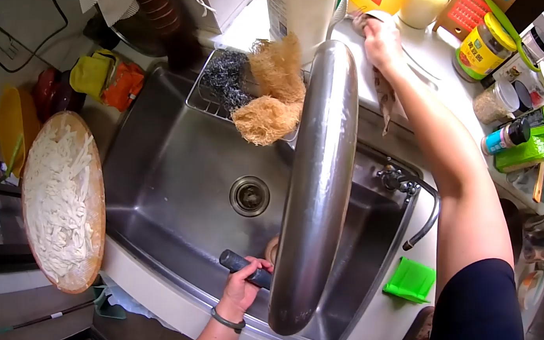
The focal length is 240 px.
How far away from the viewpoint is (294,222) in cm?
8.8

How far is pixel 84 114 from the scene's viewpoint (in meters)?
0.490

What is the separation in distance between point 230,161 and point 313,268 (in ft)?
2.009

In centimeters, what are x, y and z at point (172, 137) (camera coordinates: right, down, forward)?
(-31.1, -9.7, 70.5)

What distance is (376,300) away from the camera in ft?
1.276

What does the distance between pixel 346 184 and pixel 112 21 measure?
37.1 centimetres

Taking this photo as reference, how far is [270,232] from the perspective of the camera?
0.648 meters

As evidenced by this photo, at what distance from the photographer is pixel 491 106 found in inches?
11.32

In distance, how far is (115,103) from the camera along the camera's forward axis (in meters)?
0.471

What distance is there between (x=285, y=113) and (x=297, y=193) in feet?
0.722

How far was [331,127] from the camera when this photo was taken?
9.1cm

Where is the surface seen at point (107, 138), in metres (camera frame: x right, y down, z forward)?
(-0.409, -0.073, 0.494)

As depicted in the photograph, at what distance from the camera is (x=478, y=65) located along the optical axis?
29.2 centimetres

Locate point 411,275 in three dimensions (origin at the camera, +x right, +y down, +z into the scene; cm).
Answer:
(26.3, 20.6, 37.5)

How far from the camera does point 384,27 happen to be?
310mm

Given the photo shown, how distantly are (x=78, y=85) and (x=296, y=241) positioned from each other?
69.9cm

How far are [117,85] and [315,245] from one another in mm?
578
